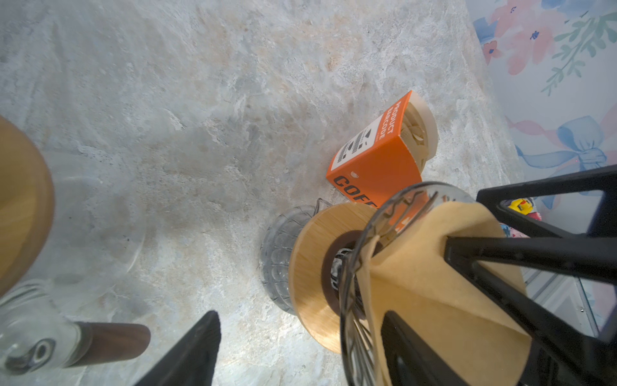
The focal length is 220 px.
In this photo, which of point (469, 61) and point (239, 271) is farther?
point (469, 61)

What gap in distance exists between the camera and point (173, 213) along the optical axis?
0.714 ft

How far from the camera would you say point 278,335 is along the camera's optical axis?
238 mm

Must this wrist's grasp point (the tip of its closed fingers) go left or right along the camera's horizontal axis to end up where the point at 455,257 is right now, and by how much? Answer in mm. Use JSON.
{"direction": "right", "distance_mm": 87}

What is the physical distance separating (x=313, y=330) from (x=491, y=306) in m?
0.105

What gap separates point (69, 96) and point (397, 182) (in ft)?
1.054

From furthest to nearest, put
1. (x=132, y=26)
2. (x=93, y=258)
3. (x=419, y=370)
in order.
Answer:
1. (x=132, y=26)
2. (x=93, y=258)
3. (x=419, y=370)

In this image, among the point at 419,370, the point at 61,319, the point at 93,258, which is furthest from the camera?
the point at 93,258

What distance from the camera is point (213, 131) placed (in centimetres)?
24.1

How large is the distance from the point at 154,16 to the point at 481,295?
0.372m

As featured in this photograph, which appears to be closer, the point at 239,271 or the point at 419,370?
the point at 419,370

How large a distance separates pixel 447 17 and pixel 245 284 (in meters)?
0.574

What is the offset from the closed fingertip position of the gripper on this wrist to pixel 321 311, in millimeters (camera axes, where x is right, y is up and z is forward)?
(12, -21, 51)

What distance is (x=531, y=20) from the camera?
1.387 ft

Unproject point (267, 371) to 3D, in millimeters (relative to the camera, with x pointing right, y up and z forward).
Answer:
(-39, -172, 229)

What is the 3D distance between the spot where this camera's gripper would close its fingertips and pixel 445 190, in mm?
96

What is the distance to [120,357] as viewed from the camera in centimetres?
14.5

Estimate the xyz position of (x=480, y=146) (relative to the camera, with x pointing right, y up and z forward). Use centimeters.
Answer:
(33.7, 9.1, 41.0)

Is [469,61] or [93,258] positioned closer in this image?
[93,258]

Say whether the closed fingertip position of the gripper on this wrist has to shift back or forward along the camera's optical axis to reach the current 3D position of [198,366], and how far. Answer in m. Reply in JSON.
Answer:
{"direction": "back", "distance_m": 0.019}

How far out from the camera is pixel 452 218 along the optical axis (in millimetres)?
120

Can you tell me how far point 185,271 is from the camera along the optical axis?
215 millimetres

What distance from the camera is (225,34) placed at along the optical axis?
261mm

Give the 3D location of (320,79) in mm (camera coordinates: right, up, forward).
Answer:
(23, 153, 300)

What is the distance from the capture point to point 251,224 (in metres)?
0.243

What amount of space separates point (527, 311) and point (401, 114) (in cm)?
14.5

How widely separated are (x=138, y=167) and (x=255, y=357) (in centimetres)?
21.7
